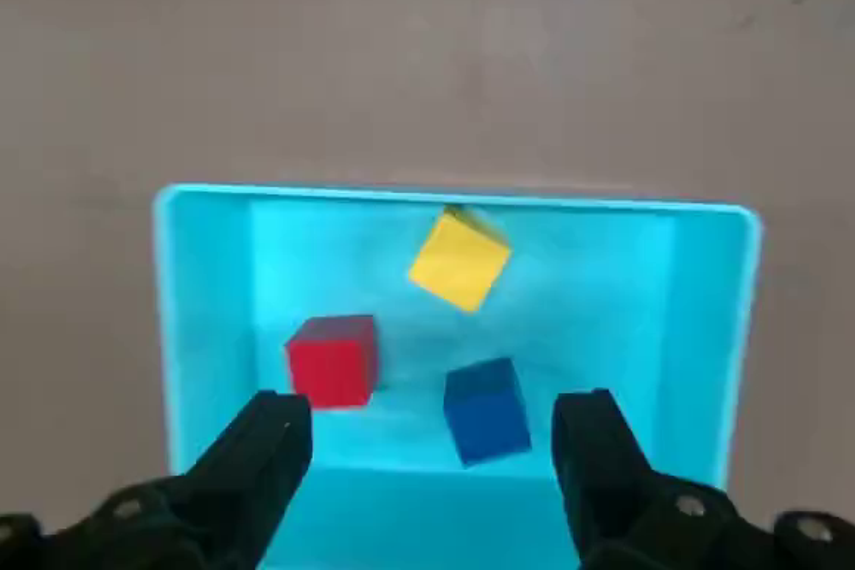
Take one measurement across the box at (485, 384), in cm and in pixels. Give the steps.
Actual size ~ 31.9 cm
Edge pixels: (163, 374), (738, 392)
Apparent size = sqrt((738 - 163)**2 + (392 - 374)**2) = 575 px
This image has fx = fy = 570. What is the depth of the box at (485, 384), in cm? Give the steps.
Depth = focal length * actual size / apparent size = 570 * 31.9 / 575 = 31.6 cm
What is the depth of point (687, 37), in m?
0.369
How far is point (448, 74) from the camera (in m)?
0.375
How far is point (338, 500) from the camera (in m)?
0.406
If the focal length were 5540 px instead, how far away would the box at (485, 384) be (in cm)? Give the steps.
Depth = focal length * actual size / apparent size = 5540 * 31.9 / 575 = 307.3 cm
